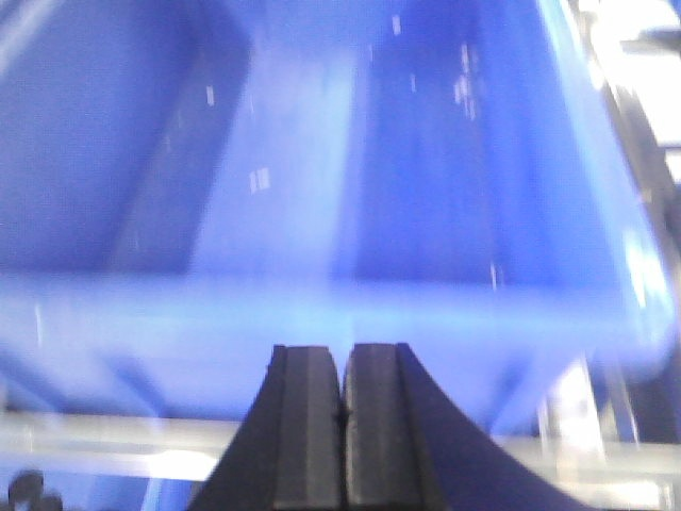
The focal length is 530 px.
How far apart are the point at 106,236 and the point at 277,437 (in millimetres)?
392

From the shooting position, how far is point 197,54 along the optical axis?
61.0 centimetres

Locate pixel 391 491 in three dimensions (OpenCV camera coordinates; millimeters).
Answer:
(7, 35, 73)

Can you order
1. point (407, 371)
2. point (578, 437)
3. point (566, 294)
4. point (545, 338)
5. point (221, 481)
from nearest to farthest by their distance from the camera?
point (221, 481) → point (407, 371) → point (545, 338) → point (566, 294) → point (578, 437)

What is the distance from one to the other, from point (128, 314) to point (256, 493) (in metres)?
0.155

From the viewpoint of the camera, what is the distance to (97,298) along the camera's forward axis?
0.701 ft

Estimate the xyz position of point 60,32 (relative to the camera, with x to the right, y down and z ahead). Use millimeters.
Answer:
(-198, -145, 374)

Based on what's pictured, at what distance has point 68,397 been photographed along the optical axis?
32.3cm

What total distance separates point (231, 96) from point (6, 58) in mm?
260

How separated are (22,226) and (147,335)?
188 mm

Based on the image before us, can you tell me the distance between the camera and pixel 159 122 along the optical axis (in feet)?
1.707

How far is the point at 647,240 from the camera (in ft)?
0.698

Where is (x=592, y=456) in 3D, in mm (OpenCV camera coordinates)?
(148, 128, 310)

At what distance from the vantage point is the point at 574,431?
33.7 cm

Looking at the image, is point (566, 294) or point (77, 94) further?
point (77, 94)

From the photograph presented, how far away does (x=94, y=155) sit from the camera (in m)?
0.413

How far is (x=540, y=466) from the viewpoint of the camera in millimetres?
316

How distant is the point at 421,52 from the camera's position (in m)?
0.598

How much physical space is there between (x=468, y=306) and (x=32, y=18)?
1.128ft

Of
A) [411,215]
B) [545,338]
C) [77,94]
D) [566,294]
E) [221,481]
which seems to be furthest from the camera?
[411,215]

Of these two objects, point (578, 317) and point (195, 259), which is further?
point (195, 259)

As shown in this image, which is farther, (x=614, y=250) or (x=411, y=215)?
(x=411, y=215)

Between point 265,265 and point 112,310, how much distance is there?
21.8cm
